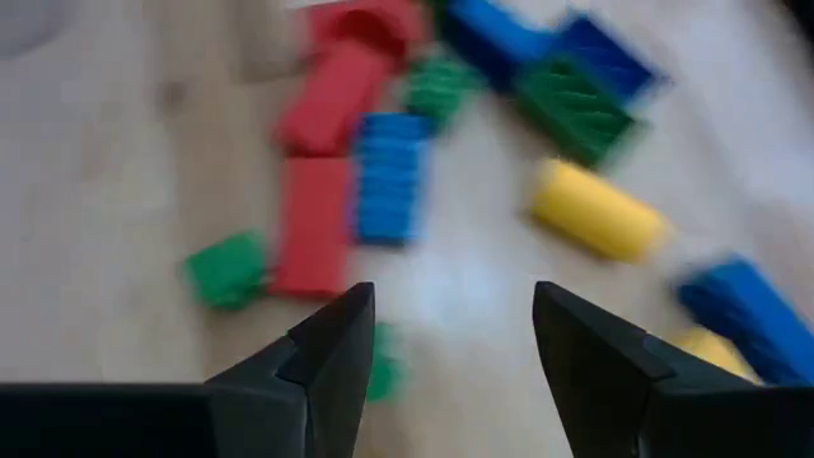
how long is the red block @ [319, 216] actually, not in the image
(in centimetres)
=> Roughly 6.1 cm.
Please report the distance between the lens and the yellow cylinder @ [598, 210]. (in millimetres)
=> Roughly 196 mm.
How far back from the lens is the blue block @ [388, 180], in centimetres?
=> Roughly 19.5 cm.
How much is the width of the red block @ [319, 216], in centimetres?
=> Roughly 2.9 cm.
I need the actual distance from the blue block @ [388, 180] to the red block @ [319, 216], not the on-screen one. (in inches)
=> Roughly 1.5 in.
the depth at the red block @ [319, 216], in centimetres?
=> Roughly 17.9 cm.
